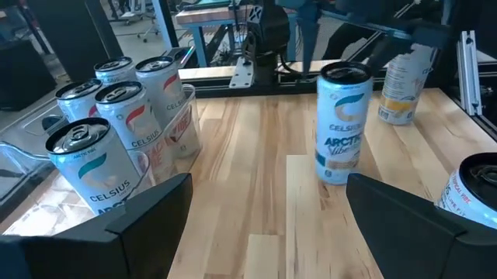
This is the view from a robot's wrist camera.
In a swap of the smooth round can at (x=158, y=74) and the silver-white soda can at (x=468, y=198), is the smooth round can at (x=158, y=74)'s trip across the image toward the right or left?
right
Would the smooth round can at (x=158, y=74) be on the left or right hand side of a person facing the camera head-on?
right
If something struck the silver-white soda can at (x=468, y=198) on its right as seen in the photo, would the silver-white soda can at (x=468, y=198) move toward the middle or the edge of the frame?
the middle
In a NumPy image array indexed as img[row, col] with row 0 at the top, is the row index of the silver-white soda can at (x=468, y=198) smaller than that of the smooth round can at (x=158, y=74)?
no
